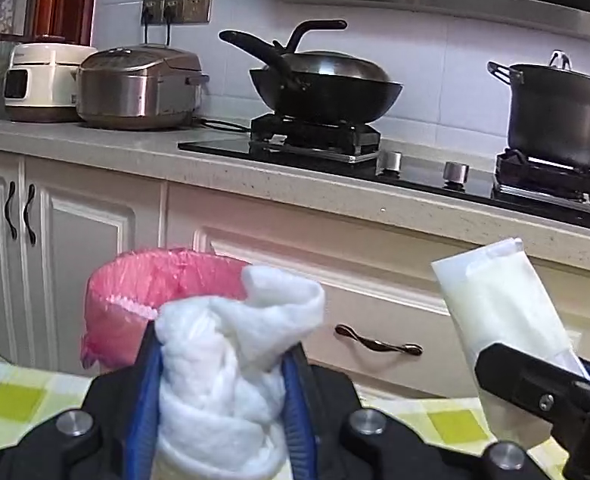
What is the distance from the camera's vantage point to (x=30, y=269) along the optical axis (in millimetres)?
897

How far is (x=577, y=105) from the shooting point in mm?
643

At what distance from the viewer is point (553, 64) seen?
0.690m

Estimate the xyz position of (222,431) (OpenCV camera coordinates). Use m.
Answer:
(-0.015, 0.042, 0.096)

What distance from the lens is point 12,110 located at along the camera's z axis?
3.476ft

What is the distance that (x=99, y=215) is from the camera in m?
0.786

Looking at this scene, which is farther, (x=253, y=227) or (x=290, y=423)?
(x=253, y=227)

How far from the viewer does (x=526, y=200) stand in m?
0.663

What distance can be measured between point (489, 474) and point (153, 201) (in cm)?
71.8

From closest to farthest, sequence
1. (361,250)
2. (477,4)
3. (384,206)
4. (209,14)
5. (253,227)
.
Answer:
(384,206)
(361,250)
(253,227)
(477,4)
(209,14)

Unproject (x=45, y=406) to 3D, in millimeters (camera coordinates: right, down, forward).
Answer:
(-229, 162, 376)

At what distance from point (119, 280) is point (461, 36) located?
0.942 m

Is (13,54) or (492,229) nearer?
(492,229)

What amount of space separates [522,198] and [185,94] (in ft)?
2.695

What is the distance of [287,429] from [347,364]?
0.588m

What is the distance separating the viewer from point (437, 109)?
3.518 feet

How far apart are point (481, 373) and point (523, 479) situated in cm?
10.5

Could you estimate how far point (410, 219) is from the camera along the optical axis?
1.838 ft

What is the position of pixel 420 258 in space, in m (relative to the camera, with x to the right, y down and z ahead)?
(0.164, 0.025, 0.592)

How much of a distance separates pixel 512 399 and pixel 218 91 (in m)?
1.250

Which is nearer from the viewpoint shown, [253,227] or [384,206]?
[384,206]

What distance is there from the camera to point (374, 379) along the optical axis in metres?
0.655

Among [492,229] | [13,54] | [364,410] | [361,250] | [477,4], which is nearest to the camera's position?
[364,410]
